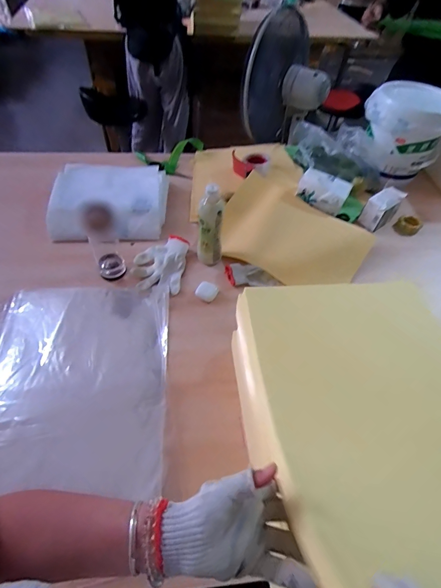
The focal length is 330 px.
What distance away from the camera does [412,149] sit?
1.042m

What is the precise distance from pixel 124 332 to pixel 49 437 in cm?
24.4

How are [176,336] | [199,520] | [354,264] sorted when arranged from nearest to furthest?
[199,520] → [176,336] → [354,264]

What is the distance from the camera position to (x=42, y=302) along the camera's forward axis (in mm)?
786

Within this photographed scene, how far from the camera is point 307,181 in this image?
0.989 metres

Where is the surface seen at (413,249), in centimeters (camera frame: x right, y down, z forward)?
(55.8, -12.8, 96.1)

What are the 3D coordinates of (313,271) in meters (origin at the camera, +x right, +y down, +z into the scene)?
(0.244, -0.060, 0.869)

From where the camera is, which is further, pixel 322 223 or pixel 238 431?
pixel 322 223

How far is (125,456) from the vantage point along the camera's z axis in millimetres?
578

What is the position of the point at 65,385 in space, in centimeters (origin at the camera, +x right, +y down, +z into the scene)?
(-31.1, 18.4, 66.6)

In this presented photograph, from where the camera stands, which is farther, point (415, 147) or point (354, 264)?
point (415, 147)

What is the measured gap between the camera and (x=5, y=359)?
678mm

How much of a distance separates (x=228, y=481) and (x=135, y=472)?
31.9 cm

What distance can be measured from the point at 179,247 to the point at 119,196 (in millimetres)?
248

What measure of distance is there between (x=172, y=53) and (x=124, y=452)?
1933mm

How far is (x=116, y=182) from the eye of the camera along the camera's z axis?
3.259 feet

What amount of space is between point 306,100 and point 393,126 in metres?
0.331

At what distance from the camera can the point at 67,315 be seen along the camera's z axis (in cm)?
76.7

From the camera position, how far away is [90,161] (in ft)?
3.993

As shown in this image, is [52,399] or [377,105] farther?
[377,105]

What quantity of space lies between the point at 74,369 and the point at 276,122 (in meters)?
1.148

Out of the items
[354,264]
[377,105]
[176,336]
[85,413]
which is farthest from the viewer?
[377,105]

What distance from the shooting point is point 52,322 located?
74.7 centimetres
